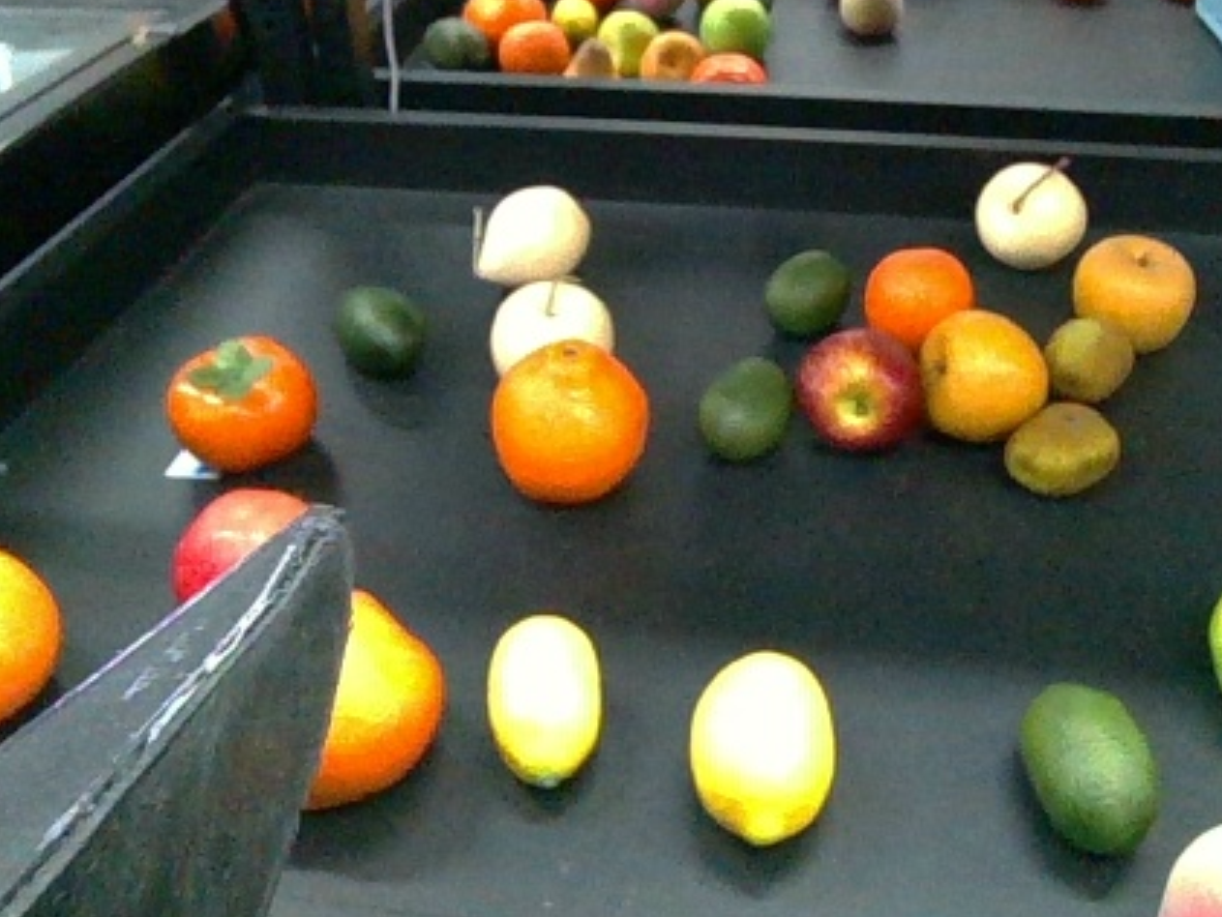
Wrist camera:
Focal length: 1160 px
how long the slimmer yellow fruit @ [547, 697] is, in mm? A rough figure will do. It measures roughly 80 millimetres.
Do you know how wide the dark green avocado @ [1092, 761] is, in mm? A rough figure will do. Around 58 millimetres, I'd say.
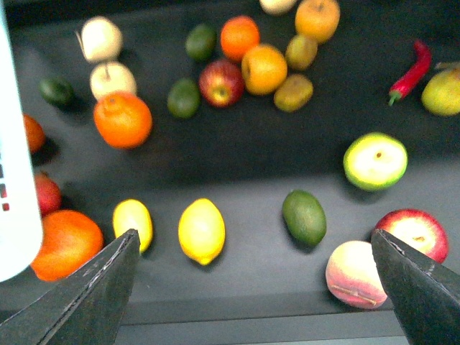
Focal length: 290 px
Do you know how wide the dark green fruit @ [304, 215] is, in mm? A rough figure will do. Around 56 millimetres, I'd say.
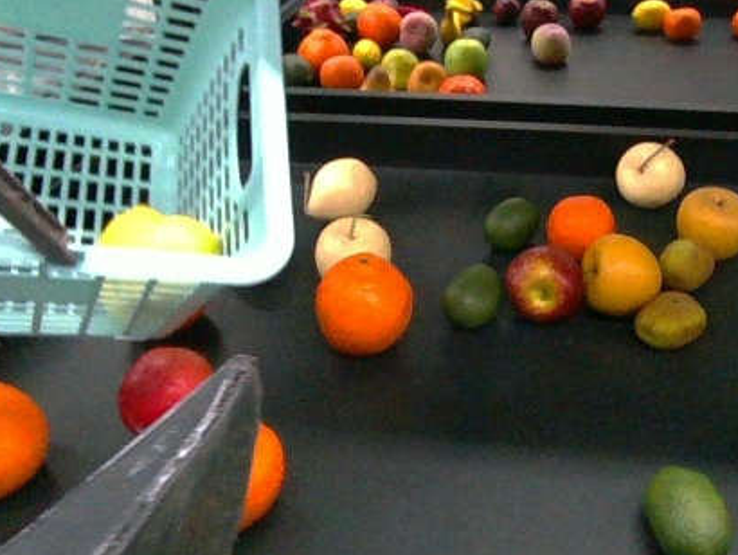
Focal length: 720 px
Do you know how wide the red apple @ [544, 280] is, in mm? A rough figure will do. Around 78 millimetres, I'd say.
